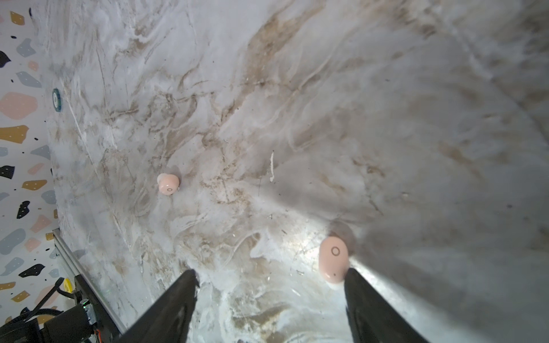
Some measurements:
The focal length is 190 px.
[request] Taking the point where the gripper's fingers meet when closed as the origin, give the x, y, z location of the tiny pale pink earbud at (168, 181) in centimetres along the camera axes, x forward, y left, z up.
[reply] (8.3, 9.3, 4.0)
